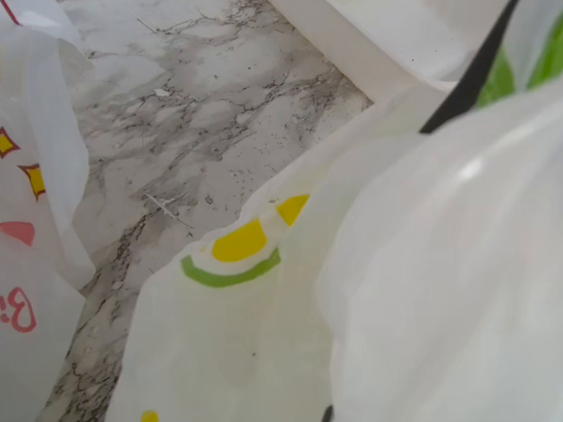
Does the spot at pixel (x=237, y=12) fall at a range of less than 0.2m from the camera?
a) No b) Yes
a) No
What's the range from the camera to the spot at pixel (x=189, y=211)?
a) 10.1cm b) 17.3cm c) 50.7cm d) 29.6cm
d) 29.6cm
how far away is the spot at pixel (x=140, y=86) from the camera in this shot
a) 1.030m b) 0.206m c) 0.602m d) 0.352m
d) 0.352m
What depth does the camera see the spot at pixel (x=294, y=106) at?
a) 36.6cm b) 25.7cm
a) 36.6cm
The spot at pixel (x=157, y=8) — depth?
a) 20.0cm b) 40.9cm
b) 40.9cm
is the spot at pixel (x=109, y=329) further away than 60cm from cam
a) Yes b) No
b) No
